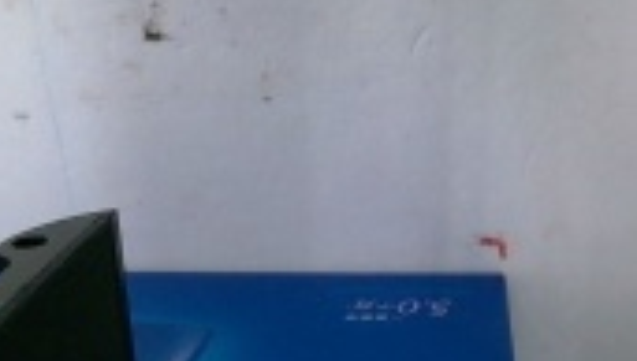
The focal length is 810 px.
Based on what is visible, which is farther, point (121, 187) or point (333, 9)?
point (121, 187)

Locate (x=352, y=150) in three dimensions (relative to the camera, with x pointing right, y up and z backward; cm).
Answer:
(1.2, 1.0, -27.6)

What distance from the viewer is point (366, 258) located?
286 millimetres

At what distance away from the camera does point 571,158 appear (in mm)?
264

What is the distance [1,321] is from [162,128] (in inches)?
8.27

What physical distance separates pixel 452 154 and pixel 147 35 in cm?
10.8

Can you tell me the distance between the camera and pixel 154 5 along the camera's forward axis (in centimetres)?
27.3

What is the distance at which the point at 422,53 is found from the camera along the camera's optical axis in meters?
0.26

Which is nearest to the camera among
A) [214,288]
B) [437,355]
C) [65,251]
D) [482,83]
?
[65,251]

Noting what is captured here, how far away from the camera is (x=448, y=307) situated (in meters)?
0.26

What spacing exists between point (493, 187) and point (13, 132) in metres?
0.17

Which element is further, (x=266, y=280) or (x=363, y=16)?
(x=266, y=280)

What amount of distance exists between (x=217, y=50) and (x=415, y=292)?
0.10 m

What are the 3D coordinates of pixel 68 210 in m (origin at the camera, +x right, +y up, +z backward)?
(-0.089, -0.011, -0.300)

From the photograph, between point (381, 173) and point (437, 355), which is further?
point (381, 173)

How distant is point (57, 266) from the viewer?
0.295 feet

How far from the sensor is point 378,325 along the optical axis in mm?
247

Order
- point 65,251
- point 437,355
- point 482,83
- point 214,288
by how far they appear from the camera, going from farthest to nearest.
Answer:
1. point 214,288
2. point 482,83
3. point 437,355
4. point 65,251

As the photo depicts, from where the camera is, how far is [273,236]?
0.29 meters

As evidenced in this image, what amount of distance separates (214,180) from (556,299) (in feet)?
0.42

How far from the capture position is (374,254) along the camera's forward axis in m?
0.28

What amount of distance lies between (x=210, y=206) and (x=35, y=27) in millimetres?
82

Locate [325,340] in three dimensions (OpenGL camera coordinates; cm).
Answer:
(0.3, -4.8, -23.9)
